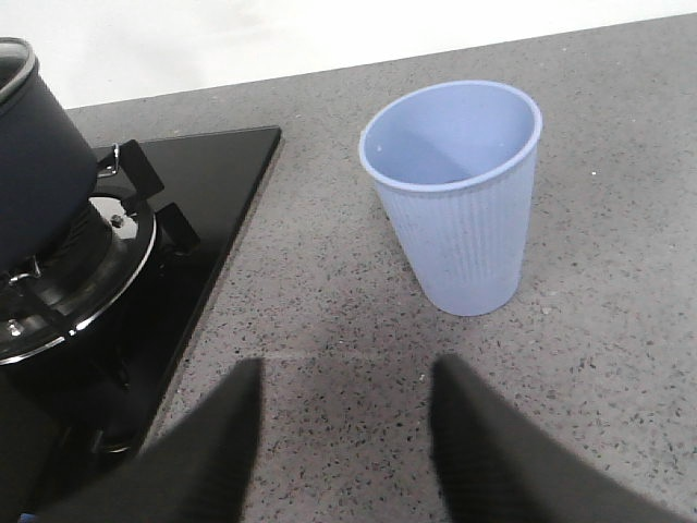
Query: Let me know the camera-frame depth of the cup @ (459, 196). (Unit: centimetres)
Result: 22 cm
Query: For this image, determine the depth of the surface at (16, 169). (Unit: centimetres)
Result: 32 cm
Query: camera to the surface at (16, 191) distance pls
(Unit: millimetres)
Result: 323 mm
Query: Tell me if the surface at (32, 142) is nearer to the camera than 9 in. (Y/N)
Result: N
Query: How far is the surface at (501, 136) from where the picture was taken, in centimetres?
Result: 27 cm
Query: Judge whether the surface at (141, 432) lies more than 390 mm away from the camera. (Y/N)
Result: N
